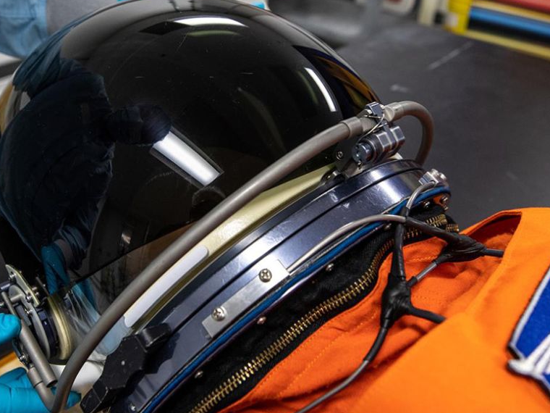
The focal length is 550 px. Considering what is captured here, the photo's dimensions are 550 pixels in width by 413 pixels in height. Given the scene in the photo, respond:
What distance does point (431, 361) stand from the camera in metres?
0.40

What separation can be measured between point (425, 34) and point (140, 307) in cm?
173

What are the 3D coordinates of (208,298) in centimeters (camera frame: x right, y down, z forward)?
(-5, 7, 42)

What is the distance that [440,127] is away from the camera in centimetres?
131

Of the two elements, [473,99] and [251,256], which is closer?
[251,256]

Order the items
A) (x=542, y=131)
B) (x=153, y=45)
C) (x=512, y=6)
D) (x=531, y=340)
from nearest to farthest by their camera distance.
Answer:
(x=531, y=340)
(x=153, y=45)
(x=542, y=131)
(x=512, y=6)

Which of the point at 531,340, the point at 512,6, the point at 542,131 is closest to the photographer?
the point at 531,340

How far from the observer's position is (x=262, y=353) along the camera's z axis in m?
0.45

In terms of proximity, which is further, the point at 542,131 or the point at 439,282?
the point at 542,131

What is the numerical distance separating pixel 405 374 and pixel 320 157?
0.19m

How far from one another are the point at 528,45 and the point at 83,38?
219 centimetres

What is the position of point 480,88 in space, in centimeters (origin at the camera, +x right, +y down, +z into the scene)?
(56, -32, 152)

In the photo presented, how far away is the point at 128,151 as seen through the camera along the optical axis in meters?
0.44

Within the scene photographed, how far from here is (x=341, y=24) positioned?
2956 millimetres

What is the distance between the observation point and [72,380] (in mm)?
425

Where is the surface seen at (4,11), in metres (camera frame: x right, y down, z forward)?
(-0.43, -0.31, 0.85)

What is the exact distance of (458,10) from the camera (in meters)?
2.48

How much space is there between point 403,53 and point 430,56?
0.08m

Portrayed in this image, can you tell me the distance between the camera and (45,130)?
478mm

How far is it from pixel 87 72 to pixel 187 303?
224 mm

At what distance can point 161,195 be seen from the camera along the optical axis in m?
0.43

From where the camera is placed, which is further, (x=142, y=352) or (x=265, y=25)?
(x=265, y=25)

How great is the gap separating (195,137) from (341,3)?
3.11 meters
